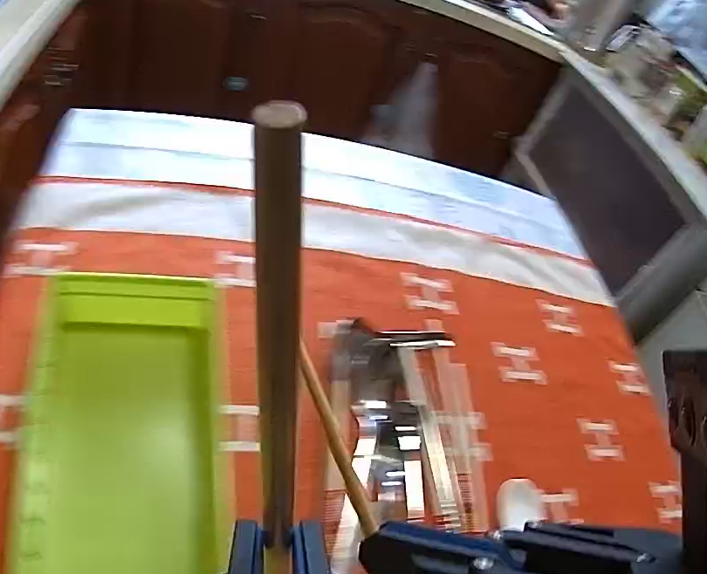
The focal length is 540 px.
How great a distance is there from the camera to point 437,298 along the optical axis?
19.99 inches

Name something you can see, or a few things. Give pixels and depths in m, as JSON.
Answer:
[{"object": "tray", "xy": [122, 440], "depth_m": 0.306}, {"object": "cloth", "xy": [576, 371], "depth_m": 0.522}]

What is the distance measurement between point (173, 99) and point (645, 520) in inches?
47.59

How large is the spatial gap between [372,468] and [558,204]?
106.2 centimetres

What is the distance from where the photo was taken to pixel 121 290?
346 millimetres

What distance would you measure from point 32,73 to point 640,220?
1089mm

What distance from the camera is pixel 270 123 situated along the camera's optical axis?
65mm

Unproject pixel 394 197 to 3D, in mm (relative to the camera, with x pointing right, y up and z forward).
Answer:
(48, 102, 606)

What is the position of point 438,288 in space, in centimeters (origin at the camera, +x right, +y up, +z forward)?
(8.3, 0.0, 51.9)

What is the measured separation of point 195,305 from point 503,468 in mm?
270

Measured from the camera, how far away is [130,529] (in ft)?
0.884

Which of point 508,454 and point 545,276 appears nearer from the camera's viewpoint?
point 508,454

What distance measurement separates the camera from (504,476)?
1.303ft

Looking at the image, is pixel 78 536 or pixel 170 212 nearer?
pixel 78 536

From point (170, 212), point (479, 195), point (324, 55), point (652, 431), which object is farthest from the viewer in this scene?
point (324, 55)

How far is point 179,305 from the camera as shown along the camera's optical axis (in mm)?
366

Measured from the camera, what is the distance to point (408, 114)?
1293mm

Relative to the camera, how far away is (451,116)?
1.348 metres
